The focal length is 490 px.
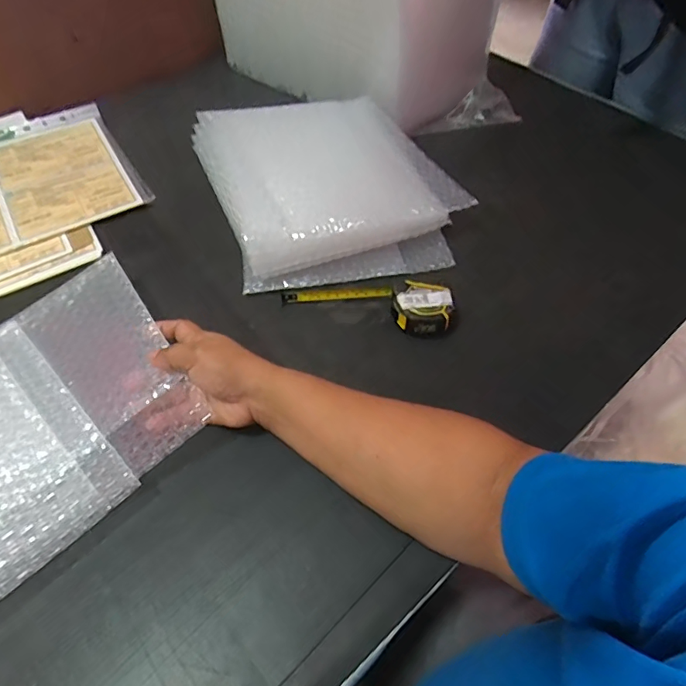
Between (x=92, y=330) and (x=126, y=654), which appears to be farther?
(x=92, y=330)

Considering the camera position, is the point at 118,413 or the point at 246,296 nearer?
the point at 118,413

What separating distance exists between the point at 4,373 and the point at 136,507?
174mm

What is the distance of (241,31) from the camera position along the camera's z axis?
73.2 cm

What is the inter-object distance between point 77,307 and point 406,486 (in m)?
0.359

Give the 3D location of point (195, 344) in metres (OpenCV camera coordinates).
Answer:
(-0.120, 0.001, 0.397)

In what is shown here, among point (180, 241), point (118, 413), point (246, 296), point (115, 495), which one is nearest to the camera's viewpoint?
point (115, 495)

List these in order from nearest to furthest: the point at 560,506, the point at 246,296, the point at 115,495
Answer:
the point at 560,506 < the point at 115,495 < the point at 246,296

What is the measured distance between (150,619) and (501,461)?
0.272 meters

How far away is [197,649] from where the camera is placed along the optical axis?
33.8 cm

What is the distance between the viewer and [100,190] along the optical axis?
61.7 centimetres

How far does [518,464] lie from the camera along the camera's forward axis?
33.2 cm

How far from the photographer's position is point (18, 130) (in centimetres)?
67.3

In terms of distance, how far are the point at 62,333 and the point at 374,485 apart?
33.0 cm

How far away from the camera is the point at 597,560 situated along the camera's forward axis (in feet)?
0.830

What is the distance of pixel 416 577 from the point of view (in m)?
0.354

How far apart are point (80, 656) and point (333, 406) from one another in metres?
0.245

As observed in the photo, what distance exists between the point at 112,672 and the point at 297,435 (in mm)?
201

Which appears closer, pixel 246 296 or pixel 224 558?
pixel 224 558

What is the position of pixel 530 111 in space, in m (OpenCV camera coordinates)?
(0.240, -0.297, 0.624)

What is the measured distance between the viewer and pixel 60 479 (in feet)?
1.252

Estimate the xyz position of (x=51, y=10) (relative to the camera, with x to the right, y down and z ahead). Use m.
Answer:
(-0.408, -0.465, 0.682)

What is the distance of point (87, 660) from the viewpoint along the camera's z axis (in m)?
0.336
